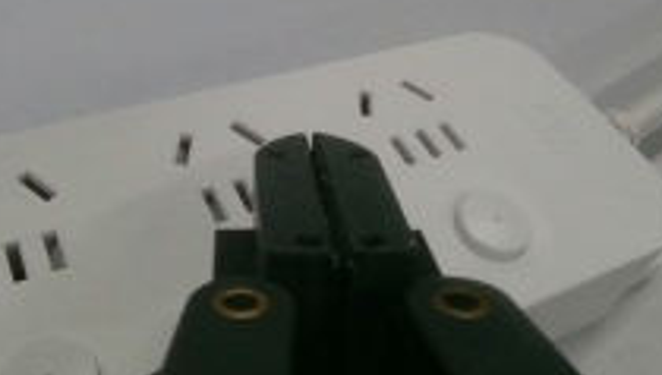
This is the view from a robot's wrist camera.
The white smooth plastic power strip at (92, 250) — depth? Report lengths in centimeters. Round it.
11 centimeters
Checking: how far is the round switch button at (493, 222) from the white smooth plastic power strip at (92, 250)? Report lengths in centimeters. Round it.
7 centimeters
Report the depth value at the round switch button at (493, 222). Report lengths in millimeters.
137 millimeters
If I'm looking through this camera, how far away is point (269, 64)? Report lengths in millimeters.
198 millimeters
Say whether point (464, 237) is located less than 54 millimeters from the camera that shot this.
no
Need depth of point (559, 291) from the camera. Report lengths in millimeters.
132 millimeters
